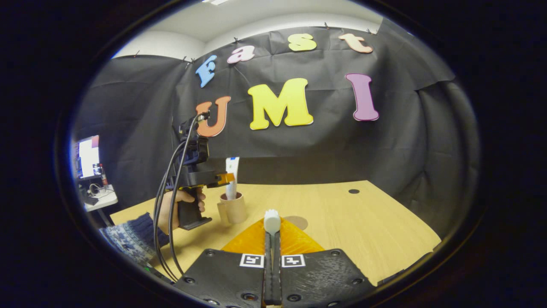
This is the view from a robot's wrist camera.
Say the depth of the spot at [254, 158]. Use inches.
30.7 in.
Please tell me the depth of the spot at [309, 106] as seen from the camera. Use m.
0.652 m.
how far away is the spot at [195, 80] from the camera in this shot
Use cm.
93.4 cm.
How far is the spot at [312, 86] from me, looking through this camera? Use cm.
63.1 cm.
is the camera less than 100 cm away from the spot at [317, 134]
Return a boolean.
True
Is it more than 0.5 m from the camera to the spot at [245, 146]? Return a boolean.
True
